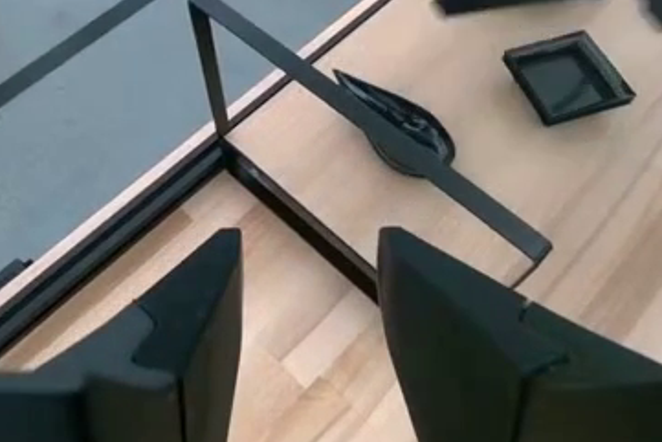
Width-wise, the square plate @ (569,77) comes in at 2.4 in.
